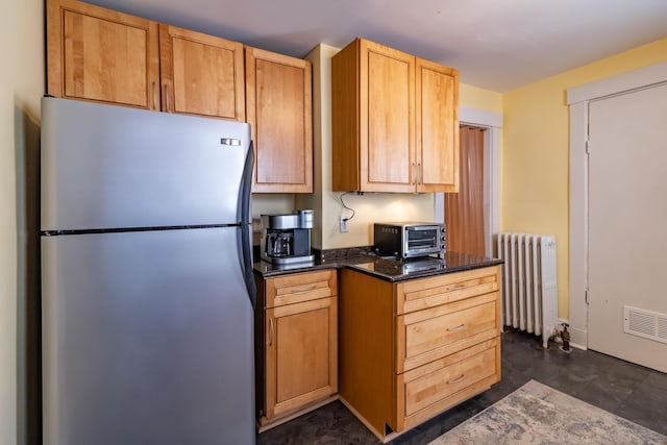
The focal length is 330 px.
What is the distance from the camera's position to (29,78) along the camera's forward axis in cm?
136

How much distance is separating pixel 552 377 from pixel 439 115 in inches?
81.4

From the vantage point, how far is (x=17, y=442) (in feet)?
3.76

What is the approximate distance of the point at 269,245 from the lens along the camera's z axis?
7.01 feet

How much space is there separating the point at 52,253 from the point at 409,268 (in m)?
1.63

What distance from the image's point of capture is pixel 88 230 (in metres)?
1.19

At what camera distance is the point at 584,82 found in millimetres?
2736

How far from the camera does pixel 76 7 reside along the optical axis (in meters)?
1.67

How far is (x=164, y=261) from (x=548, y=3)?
242 cm

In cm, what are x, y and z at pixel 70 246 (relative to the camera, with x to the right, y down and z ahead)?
(-92, 8, 116)

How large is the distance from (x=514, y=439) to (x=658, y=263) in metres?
1.76

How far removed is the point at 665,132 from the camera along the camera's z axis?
2.34 meters

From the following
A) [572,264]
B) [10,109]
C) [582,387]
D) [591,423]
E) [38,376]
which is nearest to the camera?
[10,109]

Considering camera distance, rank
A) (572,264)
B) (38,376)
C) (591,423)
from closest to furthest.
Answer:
(38,376)
(591,423)
(572,264)

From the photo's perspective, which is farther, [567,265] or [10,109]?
[567,265]

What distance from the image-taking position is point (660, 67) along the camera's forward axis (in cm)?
232

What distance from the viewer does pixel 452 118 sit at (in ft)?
8.45

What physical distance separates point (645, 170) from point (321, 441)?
291 centimetres

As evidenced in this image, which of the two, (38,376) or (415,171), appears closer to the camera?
(38,376)

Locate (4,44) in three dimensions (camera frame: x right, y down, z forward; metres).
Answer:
(-1.07, -0.58, 1.08)

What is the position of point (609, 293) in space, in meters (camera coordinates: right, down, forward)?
(2.22, 0.57, 2.65)

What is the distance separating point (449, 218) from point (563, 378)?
150 cm

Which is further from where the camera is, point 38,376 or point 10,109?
point 38,376
